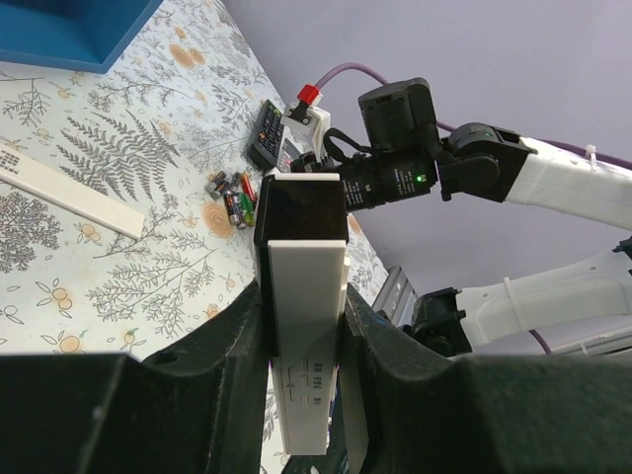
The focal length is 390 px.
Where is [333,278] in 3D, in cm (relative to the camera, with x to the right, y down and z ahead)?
(0.6, 1.0, 9.7)

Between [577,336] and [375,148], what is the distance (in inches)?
23.36

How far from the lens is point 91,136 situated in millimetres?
351

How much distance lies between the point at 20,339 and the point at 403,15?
2.383 ft

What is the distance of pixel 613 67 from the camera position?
1.939 ft

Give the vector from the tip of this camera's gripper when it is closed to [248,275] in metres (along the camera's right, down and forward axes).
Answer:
(-0.066, 0.021, 0.288)

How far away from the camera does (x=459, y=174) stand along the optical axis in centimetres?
37.2

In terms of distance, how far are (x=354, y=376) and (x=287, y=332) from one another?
37mm

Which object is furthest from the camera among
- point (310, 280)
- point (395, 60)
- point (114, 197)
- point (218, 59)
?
point (395, 60)

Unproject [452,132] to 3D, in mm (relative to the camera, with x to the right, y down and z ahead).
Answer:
(155, -115, 413)

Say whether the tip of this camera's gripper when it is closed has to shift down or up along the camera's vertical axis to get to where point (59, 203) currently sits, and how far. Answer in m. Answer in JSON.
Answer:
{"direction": "up", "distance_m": 0.046}

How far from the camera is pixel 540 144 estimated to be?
387 millimetres

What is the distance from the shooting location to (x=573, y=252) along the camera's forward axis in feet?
2.287

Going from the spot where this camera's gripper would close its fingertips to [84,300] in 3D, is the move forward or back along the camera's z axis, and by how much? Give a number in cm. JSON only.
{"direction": "forward", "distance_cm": 13.0}

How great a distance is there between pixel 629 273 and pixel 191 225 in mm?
473

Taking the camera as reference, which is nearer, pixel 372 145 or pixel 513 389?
pixel 513 389

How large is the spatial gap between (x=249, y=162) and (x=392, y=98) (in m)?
0.246

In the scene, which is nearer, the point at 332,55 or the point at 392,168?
the point at 392,168

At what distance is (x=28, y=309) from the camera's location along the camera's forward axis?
0.816ft

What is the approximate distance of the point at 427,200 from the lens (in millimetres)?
769

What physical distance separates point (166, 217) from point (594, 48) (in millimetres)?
679

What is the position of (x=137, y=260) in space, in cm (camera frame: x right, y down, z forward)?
(-14.7, 1.7, 33.2)

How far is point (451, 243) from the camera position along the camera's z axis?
2.547 ft

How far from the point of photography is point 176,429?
1.95 inches

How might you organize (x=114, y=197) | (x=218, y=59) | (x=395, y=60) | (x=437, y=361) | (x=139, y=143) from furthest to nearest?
(x=395, y=60), (x=218, y=59), (x=139, y=143), (x=114, y=197), (x=437, y=361)

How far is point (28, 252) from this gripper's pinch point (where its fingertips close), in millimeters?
224

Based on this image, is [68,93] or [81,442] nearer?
[81,442]
